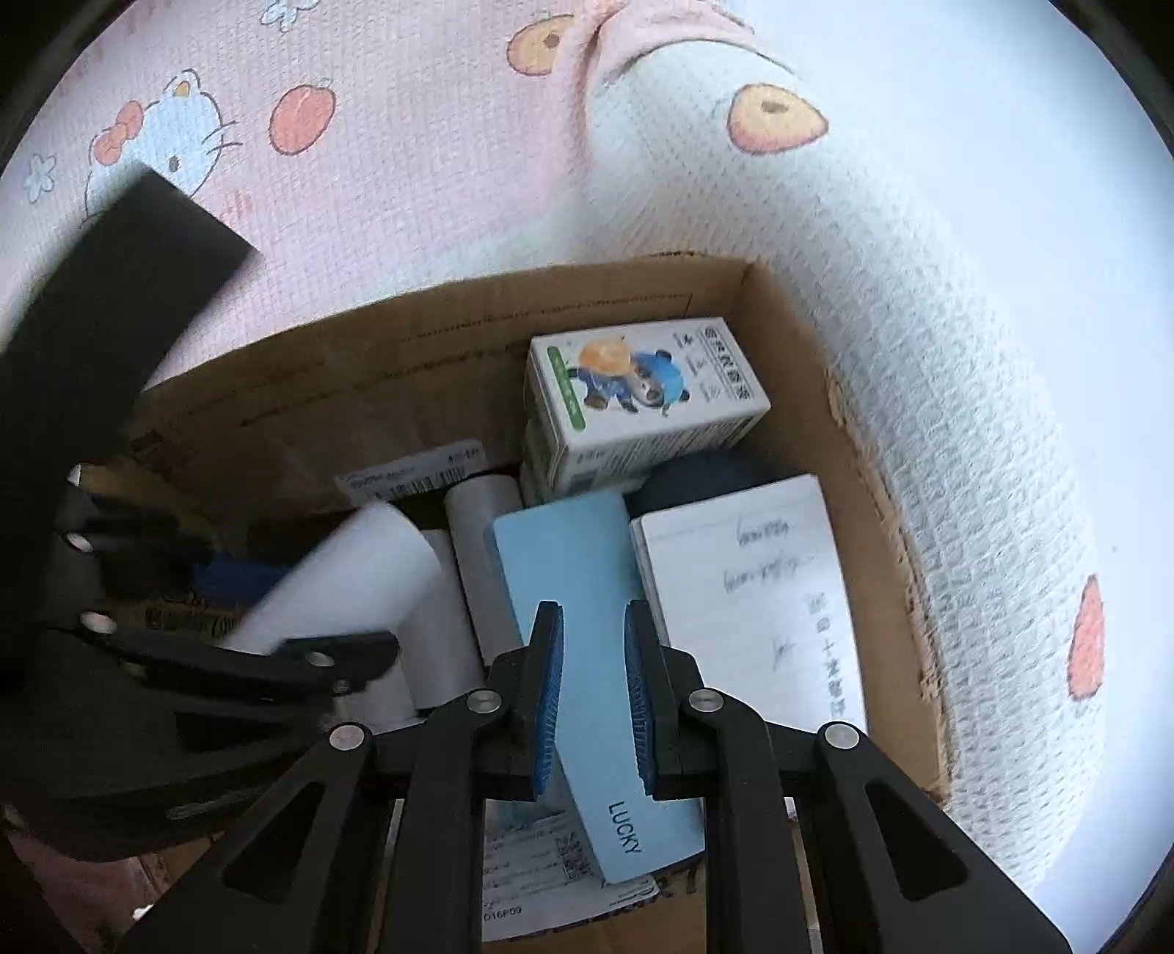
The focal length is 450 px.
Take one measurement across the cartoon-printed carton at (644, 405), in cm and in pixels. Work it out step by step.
Real size ≈ 4.8 cm
Edges: (632, 325), (654, 465)
Apparent size = √((654 - 632)² + (465 - 325)²) = 142 px
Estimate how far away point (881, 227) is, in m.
0.108
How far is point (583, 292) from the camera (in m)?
0.132
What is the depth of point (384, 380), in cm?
13.5
